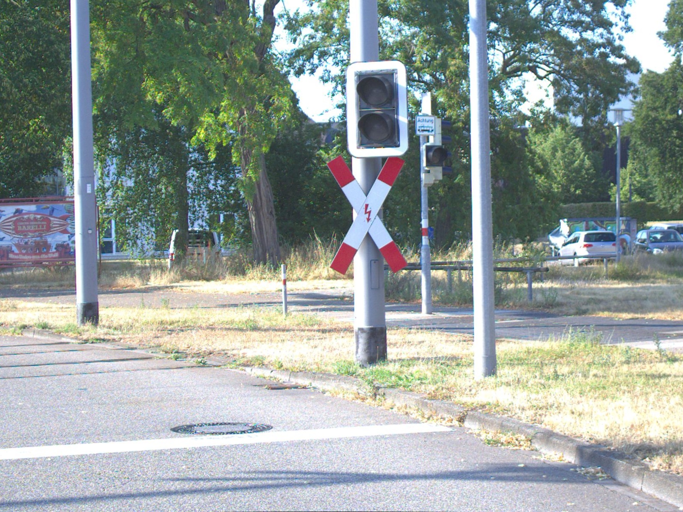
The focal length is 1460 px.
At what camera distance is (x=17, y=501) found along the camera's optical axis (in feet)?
27.3

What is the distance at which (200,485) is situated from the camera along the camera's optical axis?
8859 mm

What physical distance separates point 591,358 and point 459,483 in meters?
8.26

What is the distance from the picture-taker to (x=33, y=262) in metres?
41.3

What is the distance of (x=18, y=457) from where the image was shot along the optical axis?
32.7 ft

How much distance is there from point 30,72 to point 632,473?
20954 millimetres

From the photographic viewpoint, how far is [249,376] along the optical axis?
1572cm

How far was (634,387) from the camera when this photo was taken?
1278cm

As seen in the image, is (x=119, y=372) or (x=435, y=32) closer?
(x=119, y=372)

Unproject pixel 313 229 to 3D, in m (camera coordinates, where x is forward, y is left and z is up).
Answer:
(46.27, 0.89, 0.84)

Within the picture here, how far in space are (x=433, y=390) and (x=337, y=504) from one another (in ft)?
15.9

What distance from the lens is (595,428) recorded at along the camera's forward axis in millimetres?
10073

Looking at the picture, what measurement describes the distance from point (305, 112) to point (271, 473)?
1271 inches

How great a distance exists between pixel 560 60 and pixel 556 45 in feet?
12.7

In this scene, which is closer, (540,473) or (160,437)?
(540,473)

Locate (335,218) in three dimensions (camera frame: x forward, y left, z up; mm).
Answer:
(47329, 195, 1212)

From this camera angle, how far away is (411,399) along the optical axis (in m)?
12.6

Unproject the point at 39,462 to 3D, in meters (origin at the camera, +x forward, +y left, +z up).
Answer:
(9.79, 2.03, -1.37)

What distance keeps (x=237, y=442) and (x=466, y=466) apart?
76.9 inches

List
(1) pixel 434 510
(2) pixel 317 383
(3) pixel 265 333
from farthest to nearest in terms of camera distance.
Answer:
(3) pixel 265 333, (2) pixel 317 383, (1) pixel 434 510

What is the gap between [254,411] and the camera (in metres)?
12.7

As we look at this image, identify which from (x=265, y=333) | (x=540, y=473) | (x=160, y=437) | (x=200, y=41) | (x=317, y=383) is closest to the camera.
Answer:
(x=540, y=473)

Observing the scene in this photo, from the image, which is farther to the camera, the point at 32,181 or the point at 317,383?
the point at 32,181
